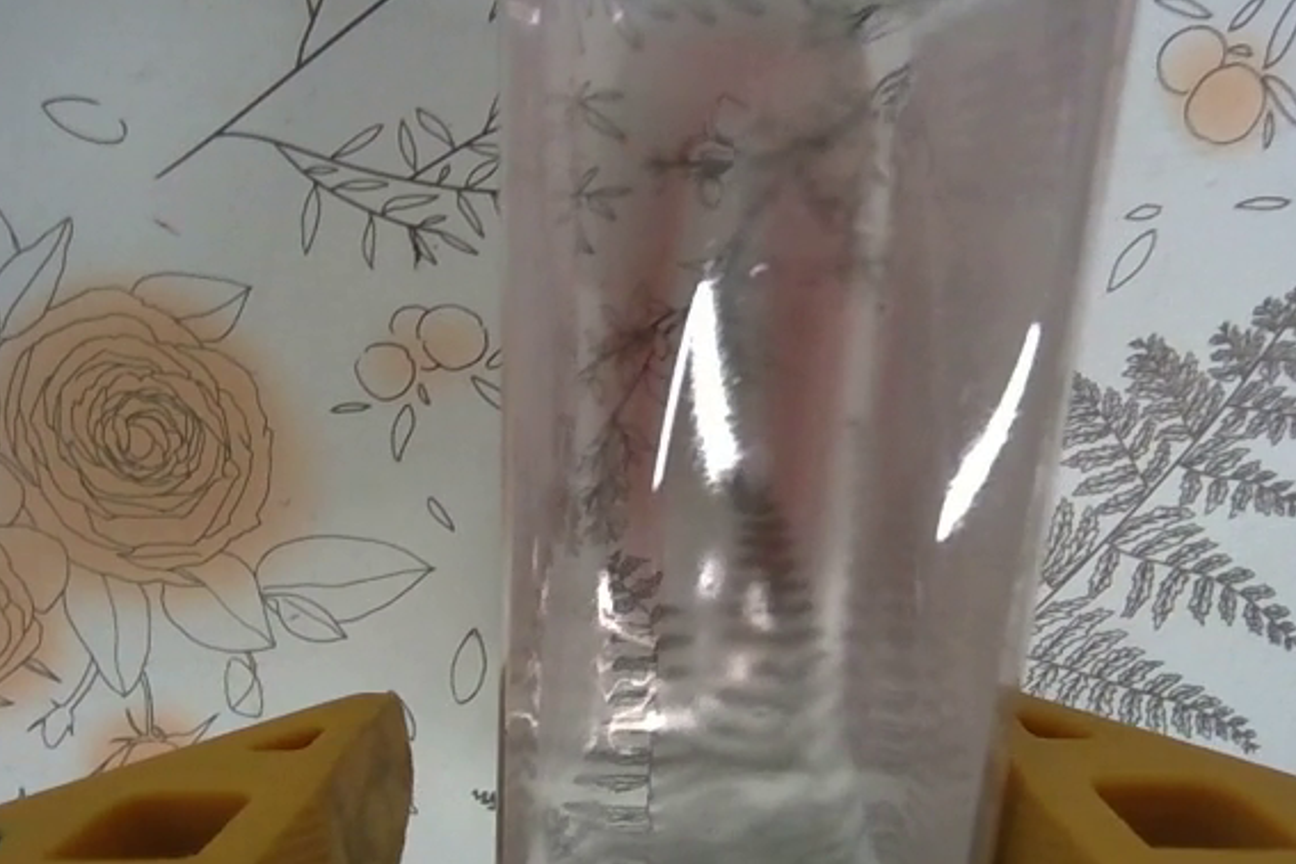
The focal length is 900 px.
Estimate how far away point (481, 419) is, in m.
0.12
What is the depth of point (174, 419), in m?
0.13
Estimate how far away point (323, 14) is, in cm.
11.3
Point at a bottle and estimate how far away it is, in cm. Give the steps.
Location: (810, 83)
Edges: (506, 397), (1061, 397)
Apparent span = 1061 - 506 = 555 px
True span ≈ 7.7 cm
Depth = focal length × true span / apparent span = 900 × 7.7 / 555 = 12.5 cm
